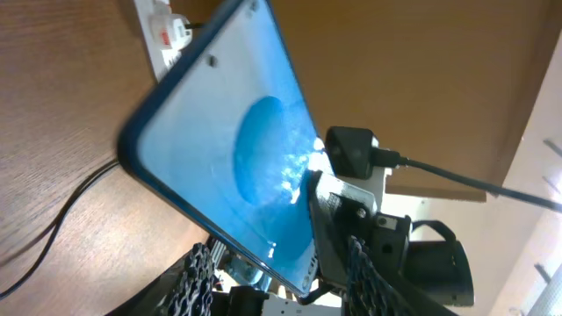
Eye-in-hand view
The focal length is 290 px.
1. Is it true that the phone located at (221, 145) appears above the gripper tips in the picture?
Yes.
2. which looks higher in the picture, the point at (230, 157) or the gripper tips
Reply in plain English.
In the picture, the point at (230, 157) appears higher than the gripper tips.
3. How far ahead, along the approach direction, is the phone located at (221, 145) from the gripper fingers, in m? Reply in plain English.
Along where the gripper points, the separation between its tips and the phone located at (221, 145) is 0.015 meters.
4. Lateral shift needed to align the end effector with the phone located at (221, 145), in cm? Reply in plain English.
Relative to the jaws, the side-to-side position of the phone located at (221, 145) is 1.9 centimeters left.
